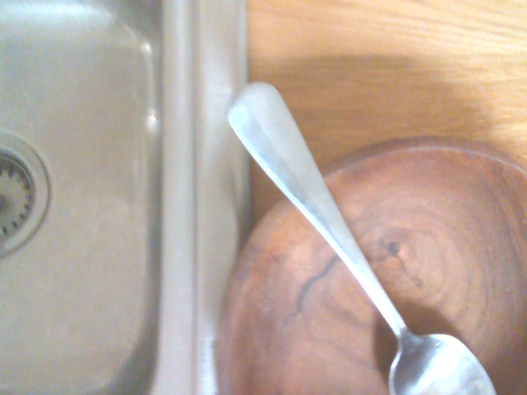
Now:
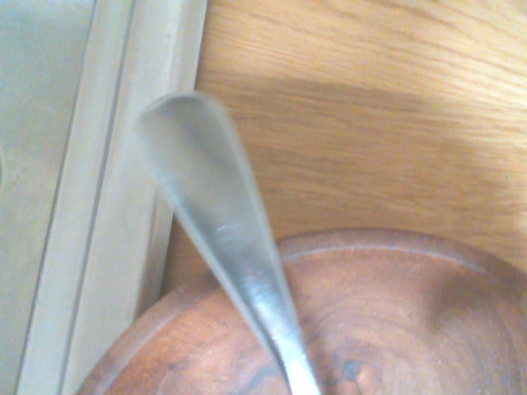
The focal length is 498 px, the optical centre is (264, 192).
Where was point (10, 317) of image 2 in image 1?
[147, 254]
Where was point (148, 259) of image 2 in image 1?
[238, 198]
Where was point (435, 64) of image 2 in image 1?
[415, 31]
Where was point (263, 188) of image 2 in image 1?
[309, 137]
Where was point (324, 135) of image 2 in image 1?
[345, 93]
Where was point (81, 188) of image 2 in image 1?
[181, 156]
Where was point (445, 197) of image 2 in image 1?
[438, 124]
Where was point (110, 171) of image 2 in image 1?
[200, 141]
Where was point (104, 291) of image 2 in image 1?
[212, 224]
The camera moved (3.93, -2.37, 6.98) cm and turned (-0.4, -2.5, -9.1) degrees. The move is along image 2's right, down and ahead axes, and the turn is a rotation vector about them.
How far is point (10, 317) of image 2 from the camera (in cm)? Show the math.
Match in image 1: (147, 254)
Lens distortion: small
Without the rotation = (147, 254) rotated by (0.4, 2.5, 9.1) degrees = (162, 233)
Parallax in x = 162 - 10 = 152 px
Pixels from centre = 162 - 264 = -102 px
Depth = (focal length * move right - pixels from centre * move ahead) / parallax = (498 * 3.93 - (-102) * 6.98) / 152 = (1957.14 - (-711.96)) / 152 = 2669.1 / 152 = 17.6 cm
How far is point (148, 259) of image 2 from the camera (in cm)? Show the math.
Match in image 1: (238, 198)
Lens distortion: small
Without the rotation = (238, 198) rotated by (0.4, 2.5, 9.1) degrees = (259, 192)
Parallax in x = 259 - 148 = 111 px
Pixels from centre = 259 - 264 = -5 px
Depth = (focal length * move right - pixels from centre * move ahead) / parallax = (498 * 3.93 - (-5) * 6.98) / 111 = (1957.14 - (-34.9)) / 111 = 1992.04 / 111 = 17.9 cm
